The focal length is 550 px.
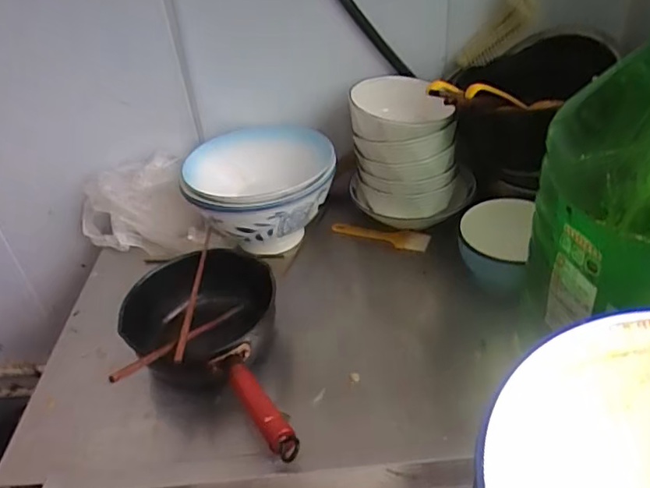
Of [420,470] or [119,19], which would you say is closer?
[420,470]

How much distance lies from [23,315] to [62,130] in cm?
41.8

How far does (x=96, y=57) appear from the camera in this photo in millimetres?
857

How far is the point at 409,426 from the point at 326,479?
15.1 cm

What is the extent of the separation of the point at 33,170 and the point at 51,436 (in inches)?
22.34

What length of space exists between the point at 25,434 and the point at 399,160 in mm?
577

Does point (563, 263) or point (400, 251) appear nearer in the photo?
point (563, 263)

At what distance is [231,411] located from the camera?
62.3 centimetres

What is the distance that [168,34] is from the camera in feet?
2.585

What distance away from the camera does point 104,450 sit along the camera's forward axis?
1.918ft

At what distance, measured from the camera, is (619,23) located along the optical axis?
82.6 centimetres

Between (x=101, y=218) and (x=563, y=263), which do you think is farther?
(x=101, y=218)

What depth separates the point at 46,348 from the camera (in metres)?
1.186

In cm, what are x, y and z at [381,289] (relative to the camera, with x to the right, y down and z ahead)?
(8.1, 6.5, 77.8)

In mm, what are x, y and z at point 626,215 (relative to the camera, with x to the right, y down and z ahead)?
(226, -21, 410)

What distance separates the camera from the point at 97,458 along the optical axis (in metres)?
0.574

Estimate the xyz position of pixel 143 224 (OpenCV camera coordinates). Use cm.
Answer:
(-28.3, -3.1, 85.2)

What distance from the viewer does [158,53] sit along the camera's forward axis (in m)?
0.808

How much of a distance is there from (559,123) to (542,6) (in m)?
0.391

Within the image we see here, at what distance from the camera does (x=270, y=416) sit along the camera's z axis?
1.637ft

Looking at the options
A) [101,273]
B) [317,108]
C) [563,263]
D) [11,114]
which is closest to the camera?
[563,263]

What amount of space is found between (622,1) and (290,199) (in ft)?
1.858

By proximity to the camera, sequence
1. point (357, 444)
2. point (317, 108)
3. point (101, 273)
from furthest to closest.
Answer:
1. point (317, 108)
2. point (101, 273)
3. point (357, 444)
